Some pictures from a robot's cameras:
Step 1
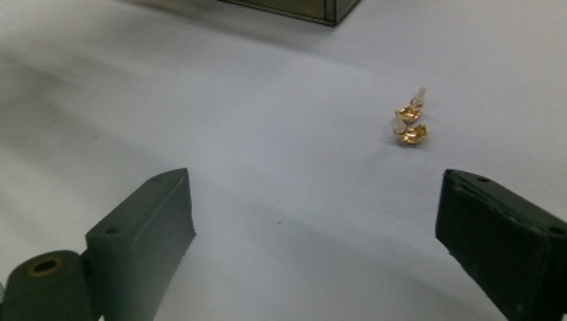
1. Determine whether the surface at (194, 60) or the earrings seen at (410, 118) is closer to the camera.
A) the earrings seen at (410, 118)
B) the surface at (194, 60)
A
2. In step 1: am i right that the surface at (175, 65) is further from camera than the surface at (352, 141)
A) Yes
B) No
A
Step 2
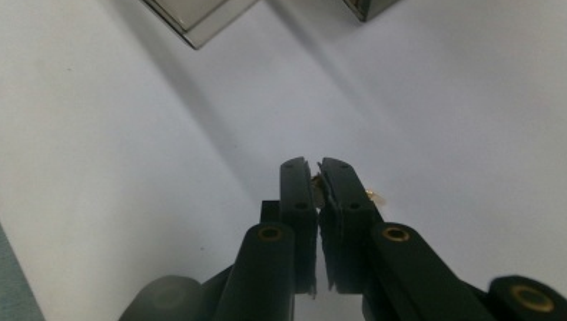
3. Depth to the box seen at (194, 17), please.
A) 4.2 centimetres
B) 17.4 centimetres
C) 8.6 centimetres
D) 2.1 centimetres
B
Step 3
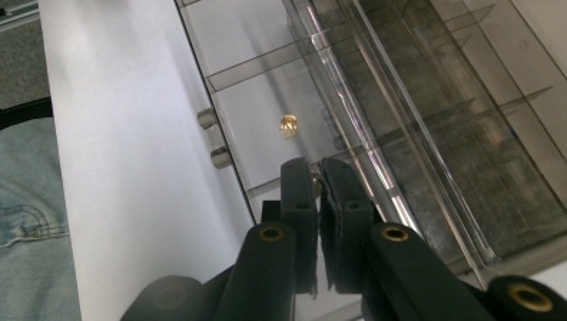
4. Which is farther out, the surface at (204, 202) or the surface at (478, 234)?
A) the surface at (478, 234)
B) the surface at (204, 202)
B
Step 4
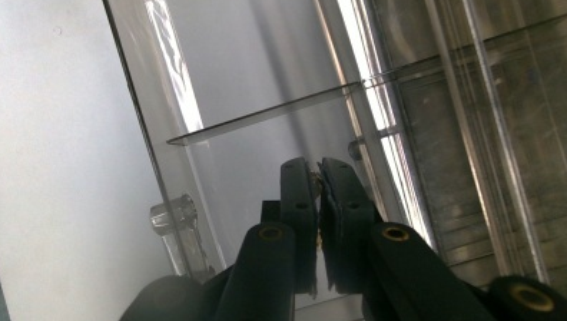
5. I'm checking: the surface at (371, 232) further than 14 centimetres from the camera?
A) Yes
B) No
B
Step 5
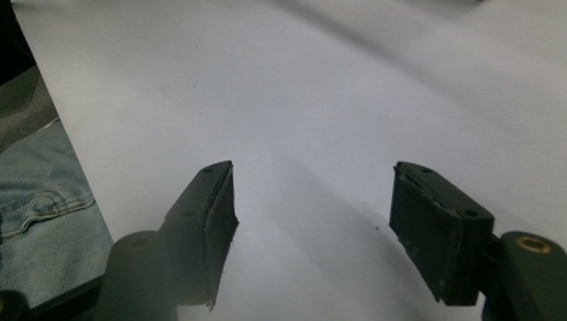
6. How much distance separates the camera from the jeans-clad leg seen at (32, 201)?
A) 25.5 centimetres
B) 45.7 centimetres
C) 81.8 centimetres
A
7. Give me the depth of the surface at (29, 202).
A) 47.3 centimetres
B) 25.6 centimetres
B
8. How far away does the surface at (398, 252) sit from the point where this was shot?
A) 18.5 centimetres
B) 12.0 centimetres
B
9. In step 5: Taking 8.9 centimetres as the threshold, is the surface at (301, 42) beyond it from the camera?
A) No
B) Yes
B
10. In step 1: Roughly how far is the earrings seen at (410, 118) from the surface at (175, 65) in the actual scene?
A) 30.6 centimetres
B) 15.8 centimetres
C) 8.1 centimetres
B
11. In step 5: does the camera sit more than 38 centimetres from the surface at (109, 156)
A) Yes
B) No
B
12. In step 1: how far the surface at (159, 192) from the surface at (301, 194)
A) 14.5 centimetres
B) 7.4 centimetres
B
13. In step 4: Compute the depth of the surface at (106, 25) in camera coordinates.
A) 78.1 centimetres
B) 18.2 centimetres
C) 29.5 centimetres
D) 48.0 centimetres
B
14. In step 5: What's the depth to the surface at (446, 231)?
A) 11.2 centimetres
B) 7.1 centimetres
B
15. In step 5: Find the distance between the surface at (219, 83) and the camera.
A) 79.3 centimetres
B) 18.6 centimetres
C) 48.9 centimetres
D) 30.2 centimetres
B
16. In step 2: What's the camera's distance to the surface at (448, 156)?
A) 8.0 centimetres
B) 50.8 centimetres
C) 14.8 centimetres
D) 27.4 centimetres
C
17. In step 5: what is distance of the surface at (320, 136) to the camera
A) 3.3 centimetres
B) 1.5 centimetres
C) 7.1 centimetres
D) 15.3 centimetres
D
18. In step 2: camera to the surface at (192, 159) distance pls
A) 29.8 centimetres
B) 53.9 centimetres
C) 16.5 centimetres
C
